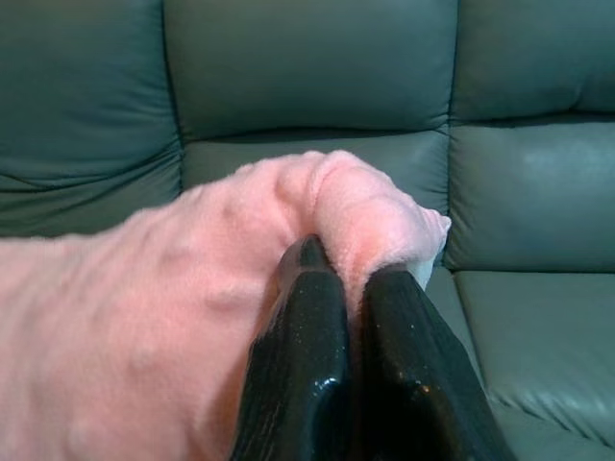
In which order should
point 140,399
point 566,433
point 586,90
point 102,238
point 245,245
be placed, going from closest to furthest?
1. point 140,399
2. point 245,245
3. point 102,238
4. point 566,433
5. point 586,90

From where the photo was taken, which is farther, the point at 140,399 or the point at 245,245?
the point at 245,245

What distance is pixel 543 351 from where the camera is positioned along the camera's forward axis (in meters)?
0.551

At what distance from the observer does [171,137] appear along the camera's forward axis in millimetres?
822

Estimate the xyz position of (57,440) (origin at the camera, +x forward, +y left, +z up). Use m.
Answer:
(0.087, 0.056, -0.047)

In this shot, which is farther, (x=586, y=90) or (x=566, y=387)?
(x=586, y=90)

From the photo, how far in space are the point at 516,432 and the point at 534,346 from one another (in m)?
0.144

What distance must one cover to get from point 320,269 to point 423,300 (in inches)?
0.78

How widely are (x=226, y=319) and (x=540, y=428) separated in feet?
1.707

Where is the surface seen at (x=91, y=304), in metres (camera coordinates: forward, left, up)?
(0.109, 0.061, -0.022)

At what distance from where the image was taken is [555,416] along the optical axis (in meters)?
0.480

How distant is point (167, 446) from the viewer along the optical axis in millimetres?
82

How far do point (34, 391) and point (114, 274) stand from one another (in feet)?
0.114

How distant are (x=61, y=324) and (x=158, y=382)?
1.58 inches

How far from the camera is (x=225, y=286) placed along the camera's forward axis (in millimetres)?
102

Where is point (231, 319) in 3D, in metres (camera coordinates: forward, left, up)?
(0.096, 0.019, -0.023)

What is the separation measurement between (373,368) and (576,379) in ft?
1.918

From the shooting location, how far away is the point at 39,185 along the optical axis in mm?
795

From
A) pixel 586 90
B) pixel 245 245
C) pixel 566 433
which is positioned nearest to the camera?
pixel 245 245

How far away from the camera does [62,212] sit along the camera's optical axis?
0.807 metres

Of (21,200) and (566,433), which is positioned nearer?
(566,433)

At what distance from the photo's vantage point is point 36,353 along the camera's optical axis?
0.103 m

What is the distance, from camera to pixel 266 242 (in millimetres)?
110
